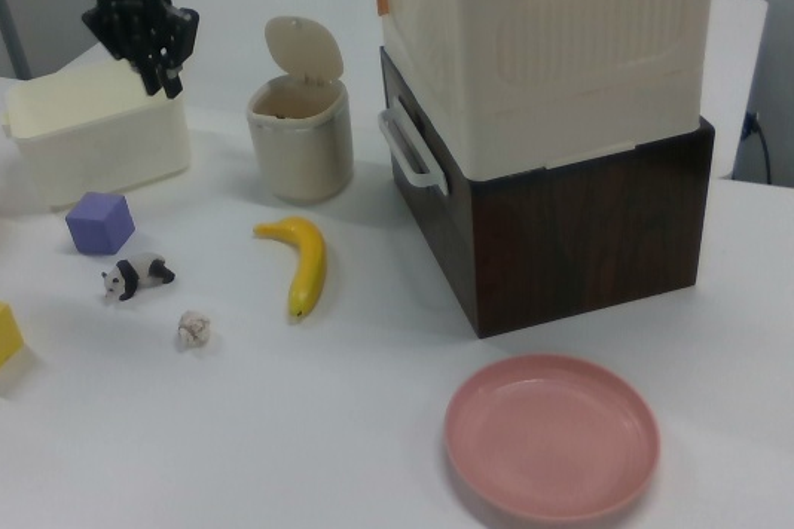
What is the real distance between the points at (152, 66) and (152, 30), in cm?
6.7
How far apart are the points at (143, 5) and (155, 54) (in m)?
0.056
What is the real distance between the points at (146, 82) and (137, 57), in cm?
3.0
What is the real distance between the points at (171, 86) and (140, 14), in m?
0.090
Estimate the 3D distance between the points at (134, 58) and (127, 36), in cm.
2.9
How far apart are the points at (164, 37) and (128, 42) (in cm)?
3.7
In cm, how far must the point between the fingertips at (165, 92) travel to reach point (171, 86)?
2.3
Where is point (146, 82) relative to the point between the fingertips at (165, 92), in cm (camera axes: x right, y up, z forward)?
-1.8, 1.0, -1.2
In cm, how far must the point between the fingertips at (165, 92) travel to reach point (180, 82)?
2.7
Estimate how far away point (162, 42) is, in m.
0.914
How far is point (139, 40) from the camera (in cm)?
93.3
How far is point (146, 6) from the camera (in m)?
0.881
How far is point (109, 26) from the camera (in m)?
0.940
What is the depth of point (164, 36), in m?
0.917
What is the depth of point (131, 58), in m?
0.937
